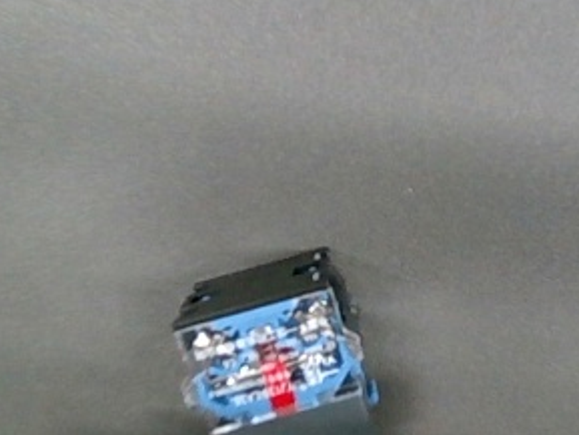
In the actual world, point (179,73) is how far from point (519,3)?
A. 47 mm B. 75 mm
B

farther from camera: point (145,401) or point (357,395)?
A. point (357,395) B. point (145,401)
B

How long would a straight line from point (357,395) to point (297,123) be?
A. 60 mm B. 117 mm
A

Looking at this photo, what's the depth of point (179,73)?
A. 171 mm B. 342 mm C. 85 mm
A

